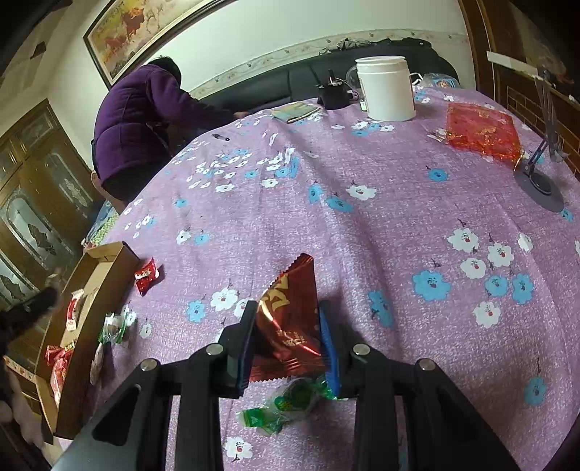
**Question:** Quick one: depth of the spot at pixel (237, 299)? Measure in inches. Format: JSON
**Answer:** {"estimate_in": 6.7}

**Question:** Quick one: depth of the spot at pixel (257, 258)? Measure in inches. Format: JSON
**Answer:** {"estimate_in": 7.4}

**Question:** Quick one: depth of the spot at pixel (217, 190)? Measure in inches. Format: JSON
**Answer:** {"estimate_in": 11.6}

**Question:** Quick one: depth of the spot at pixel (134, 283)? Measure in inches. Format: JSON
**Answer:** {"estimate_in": 9.5}

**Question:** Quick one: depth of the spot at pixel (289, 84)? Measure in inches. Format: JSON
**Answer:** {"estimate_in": 42.5}

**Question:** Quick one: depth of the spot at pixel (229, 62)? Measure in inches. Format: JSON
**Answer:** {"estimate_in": 45.9}

